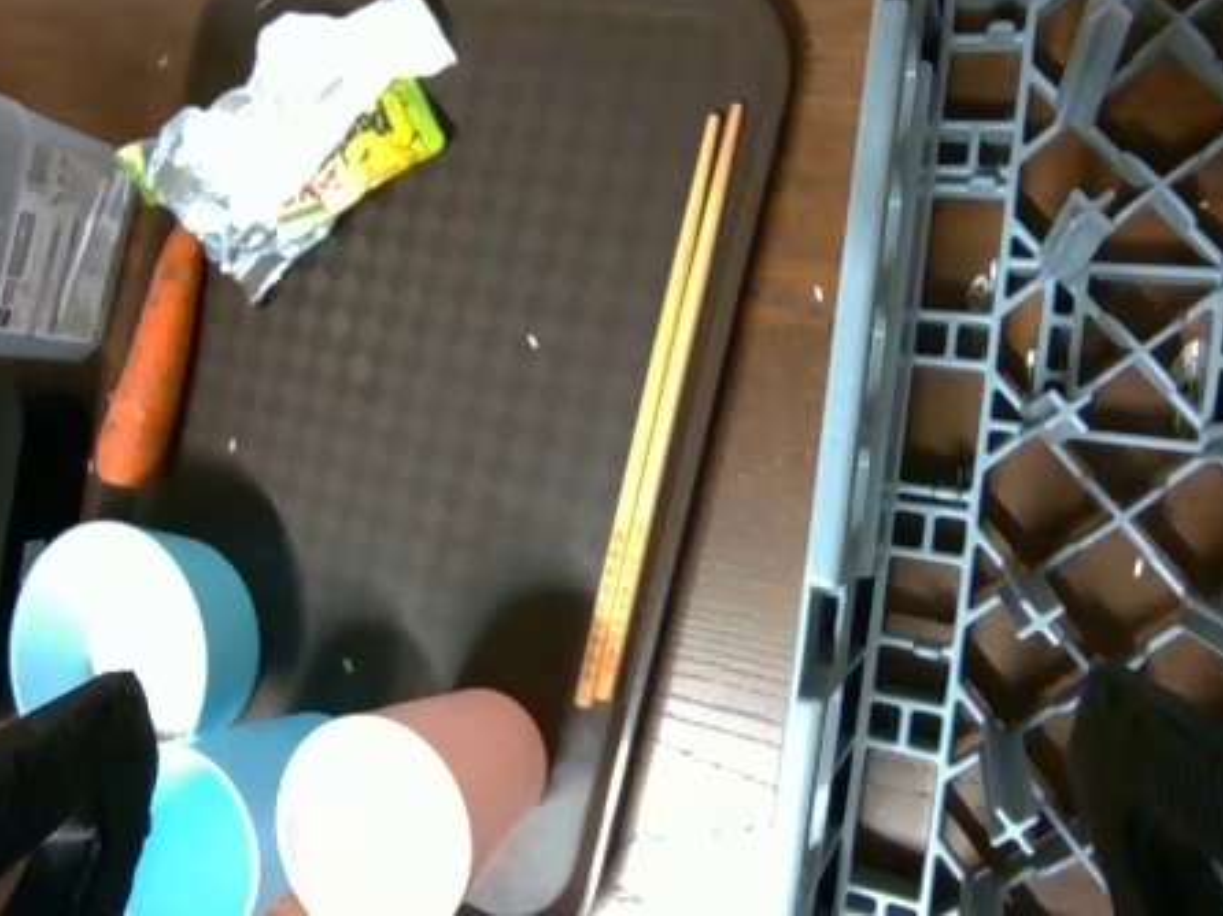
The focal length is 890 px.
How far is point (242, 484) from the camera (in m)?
0.43
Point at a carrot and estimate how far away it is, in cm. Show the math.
Position in the image: (149, 390)
Endpoints: (119, 486), (194, 237)
Size in pixels = √((194 − 119)² + (486 − 237)²) = 260 px
Real size ≈ 12.6 cm
Depth = focal length × real size / size in pixels = 890 × 12.6 / 260 = 43.1 cm
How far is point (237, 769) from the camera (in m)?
0.08
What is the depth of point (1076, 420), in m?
0.29
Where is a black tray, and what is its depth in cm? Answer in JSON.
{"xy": [404, 451], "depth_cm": 39.6}
